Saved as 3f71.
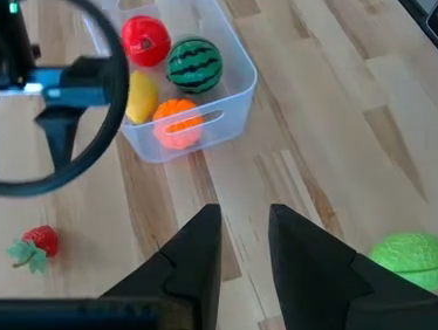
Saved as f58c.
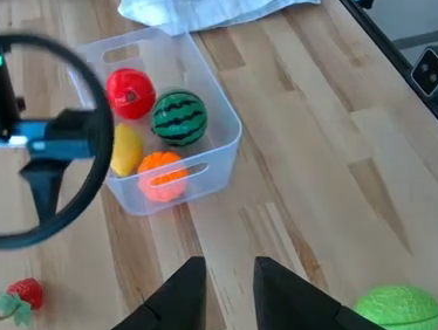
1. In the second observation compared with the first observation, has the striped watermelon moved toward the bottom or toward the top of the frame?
toward the bottom
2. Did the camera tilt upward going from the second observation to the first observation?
no
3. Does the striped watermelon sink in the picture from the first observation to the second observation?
yes
